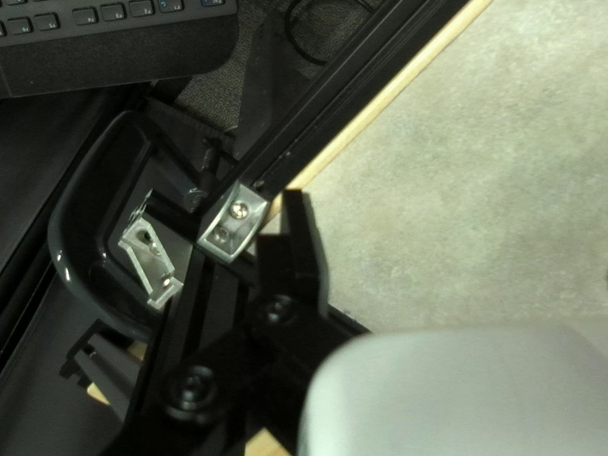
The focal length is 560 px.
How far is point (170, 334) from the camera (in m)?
0.215
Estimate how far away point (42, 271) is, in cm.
67.7
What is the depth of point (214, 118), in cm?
120.7
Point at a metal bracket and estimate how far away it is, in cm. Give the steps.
Pixel: (235, 217)
Endpoints: (210, 253), (254, 191)
Size in pixels = √((254 − 210)² + (253 − 191)²) = 76 px
Actual size ≈ 3.5 cm
Depth = focal length × actual size / size in pixels = 560 × 3.5 / 76 = 25.8 cm
